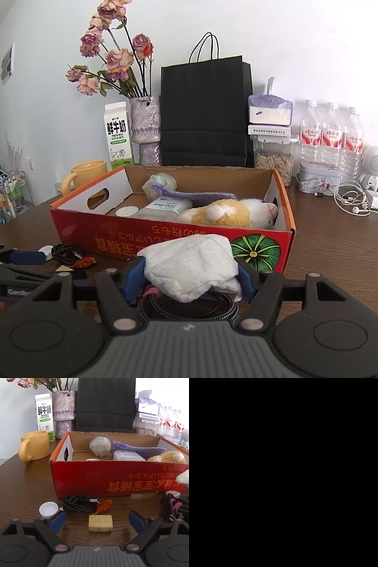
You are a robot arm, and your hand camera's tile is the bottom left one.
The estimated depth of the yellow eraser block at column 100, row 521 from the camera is 15.3 cm.
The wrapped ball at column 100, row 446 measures 5.8 cm across.
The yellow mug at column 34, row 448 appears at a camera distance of 31.8 cm.
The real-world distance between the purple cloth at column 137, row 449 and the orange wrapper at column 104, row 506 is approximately 17.9 cm.
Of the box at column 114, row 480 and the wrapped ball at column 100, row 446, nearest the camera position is the box.
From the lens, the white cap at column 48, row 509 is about 16.8 cm away.
